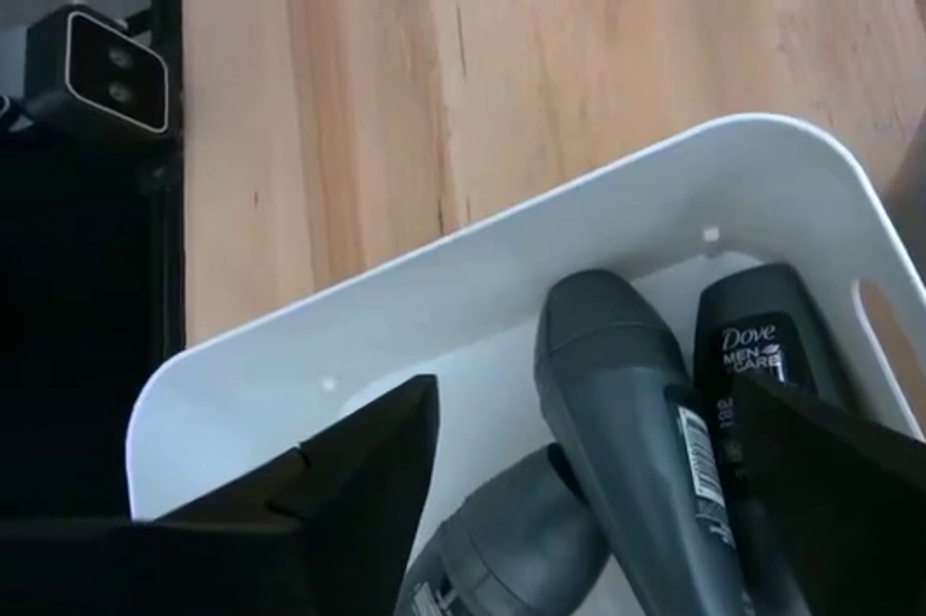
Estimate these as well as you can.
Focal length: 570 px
If this photo were rotated a quarter turn clockwise, which part would the white bin near (750, 184) end up in, bottom or top?
Bottom

If I poke the white bin near (750, 184) on its right side, will it slide toward the centre of the photo?
Yes

